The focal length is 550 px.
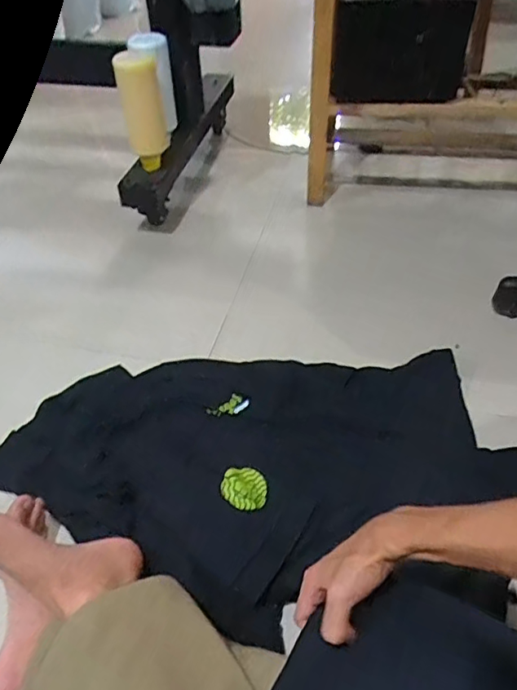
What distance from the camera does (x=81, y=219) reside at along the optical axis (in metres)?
1.43

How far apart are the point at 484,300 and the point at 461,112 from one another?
2.048 feet

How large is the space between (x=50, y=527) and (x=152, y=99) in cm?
92.4

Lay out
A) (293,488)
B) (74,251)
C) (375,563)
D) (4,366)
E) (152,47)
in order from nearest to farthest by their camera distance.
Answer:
(375,563), (293,488), (4,366), (152,47), (74,251)

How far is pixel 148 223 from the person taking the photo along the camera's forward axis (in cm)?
134.4

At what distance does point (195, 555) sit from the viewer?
0.71 m

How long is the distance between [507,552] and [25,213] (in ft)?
4.54

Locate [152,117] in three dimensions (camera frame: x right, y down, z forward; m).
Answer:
(-0.241, -0.520, 1.252)

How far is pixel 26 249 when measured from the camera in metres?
1.42

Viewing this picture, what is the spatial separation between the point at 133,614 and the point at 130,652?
0.04m

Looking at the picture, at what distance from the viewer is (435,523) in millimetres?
453

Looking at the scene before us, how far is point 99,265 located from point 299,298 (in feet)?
1.83

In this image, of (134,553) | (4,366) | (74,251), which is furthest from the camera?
(74,251)

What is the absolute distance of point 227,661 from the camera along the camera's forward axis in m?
0.53

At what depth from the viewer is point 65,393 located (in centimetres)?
94.7

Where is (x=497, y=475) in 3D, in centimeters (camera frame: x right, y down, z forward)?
(36.1, 19.6, 82.8)

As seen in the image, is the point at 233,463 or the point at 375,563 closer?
the point at 375,563

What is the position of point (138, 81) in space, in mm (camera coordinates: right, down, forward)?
(-259, -567, 1182)

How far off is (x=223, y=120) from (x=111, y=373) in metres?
1.11

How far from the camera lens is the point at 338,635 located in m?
0.47

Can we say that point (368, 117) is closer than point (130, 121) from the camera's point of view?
No

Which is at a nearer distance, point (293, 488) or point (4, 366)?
point (293, 488)

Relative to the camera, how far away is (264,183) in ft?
5.17
